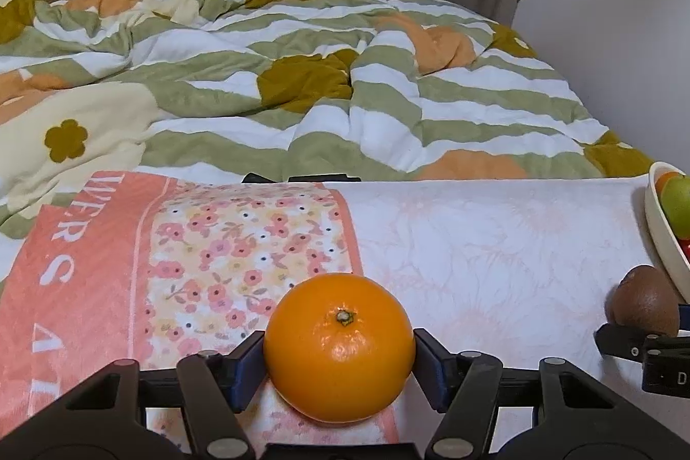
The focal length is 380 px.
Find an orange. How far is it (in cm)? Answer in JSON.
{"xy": [338, 347], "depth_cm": 12.1}
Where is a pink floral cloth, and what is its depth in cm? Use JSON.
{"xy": [470, 253], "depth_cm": 21.7}
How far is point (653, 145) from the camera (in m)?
0.706
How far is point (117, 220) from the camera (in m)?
0.186
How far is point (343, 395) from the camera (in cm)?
12.1
